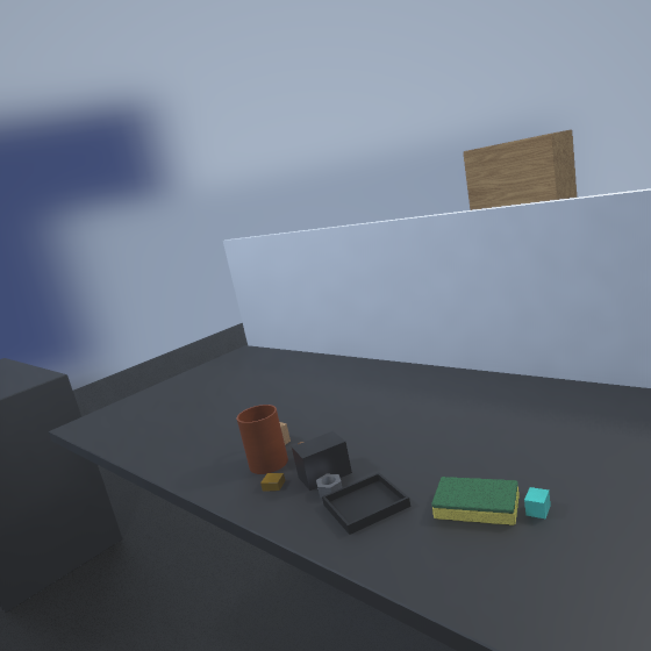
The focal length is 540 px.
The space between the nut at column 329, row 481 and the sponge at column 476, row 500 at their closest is 158 mm.
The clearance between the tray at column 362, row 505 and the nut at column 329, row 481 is 6 mm.
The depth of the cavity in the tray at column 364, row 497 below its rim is 12 mm.
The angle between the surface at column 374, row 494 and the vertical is 90 degrees.
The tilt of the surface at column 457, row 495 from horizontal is 0 degrees.
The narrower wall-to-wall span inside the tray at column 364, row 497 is 84 mm.
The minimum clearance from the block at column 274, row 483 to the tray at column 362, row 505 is 100 mm.
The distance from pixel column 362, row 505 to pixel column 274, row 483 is 168 mm.
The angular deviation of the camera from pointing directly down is 75 degrees.
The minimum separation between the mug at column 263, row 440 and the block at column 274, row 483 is 28 mm.
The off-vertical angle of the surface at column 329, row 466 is 0 degrees.
